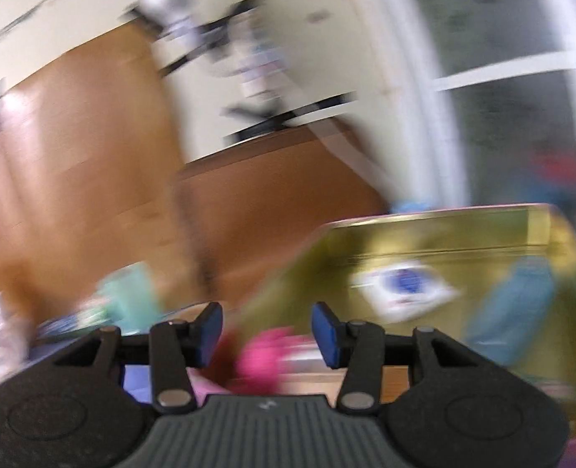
What's the depth of the gold-green box seen at (462, 268) in this frame in centimetres?
About 33.4 cm.
Check whether the distance from the camera to the spot at pixel (438, 264) is below 70 cm. Yes or no?
Yes
I want to know how far the spot at pixel (151, 145) is from the camera. Report lengths in centimetres.
That's 49.8 cm.
